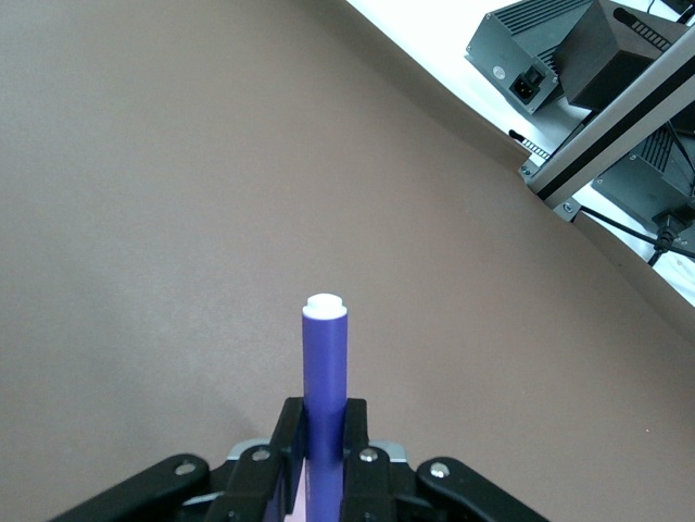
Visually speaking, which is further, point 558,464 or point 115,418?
point 558,464

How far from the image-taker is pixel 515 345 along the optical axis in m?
0.352

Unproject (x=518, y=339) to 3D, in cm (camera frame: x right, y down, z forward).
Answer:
(14.2, 6.3, 35.5)

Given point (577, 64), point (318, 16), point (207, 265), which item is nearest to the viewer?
point (207, 265)

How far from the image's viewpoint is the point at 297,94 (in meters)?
0.407

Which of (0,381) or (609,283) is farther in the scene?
(609,283)

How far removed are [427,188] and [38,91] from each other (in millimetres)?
337

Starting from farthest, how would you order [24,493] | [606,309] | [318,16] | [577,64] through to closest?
[318,16] → [577,64] → [606,309] → [24,493]

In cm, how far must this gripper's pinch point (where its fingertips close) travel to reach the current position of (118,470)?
16.2

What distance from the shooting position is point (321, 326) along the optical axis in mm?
136

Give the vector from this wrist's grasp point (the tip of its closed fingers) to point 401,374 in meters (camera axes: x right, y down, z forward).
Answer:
(0.048, 0.019, 0.151)

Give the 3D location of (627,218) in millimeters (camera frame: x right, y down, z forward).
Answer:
(310, -53, 469)

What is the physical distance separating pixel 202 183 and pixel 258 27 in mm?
203

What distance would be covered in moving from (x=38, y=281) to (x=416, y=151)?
329mm

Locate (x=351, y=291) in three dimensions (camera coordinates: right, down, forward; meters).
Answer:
(0.000, 0.021, 0.334)

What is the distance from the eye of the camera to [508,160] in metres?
0.443

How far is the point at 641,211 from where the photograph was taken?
1.516 feet

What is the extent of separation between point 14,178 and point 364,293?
270 millimetres

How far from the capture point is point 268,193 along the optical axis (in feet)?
1.155

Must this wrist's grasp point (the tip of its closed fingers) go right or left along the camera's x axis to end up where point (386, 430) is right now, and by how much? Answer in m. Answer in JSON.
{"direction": "right", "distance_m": 0.035}

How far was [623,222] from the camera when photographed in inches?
18.29

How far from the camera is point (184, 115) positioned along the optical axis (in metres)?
0.363

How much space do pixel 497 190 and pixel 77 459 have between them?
401mm

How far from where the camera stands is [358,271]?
343 millimetres

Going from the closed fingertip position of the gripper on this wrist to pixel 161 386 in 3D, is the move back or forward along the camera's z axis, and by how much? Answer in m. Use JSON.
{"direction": "forward", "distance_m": 0.106}

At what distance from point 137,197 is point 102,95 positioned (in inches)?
4.17

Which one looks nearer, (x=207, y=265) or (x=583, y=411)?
(x=207, y=265)
